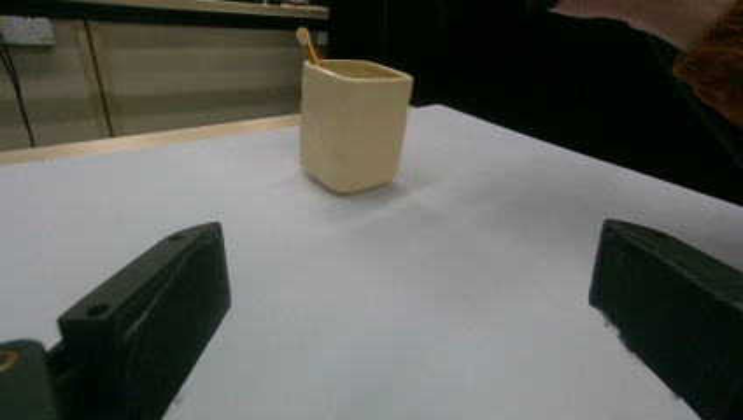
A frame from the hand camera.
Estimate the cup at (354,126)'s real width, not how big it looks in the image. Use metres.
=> About 0.099 metres across.
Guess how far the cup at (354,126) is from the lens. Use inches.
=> Approximately 12.8 inches.
